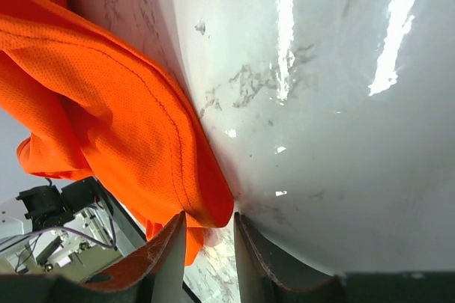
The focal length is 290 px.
> Determine whether the cloth near (106, 115) is within 3cm of the end-effector fingertips. Return a boolean.
false
